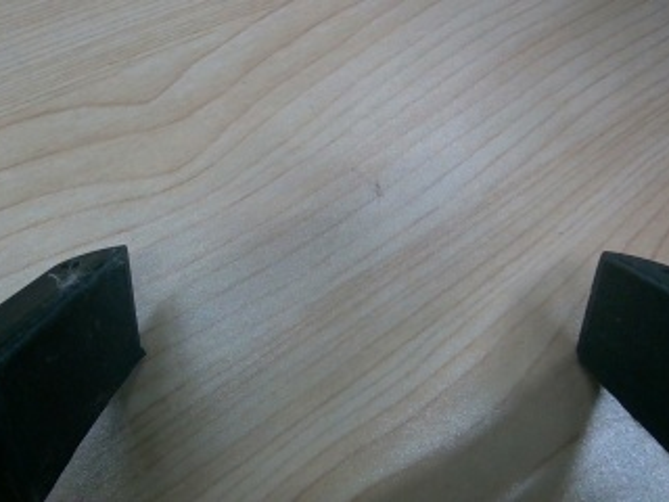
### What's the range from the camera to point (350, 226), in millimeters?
~108 mm

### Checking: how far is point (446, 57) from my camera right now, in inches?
~5.2 in

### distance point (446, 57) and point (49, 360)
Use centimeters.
~12.4 cm

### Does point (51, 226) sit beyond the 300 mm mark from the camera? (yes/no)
No

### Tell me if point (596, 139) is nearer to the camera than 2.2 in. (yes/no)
No

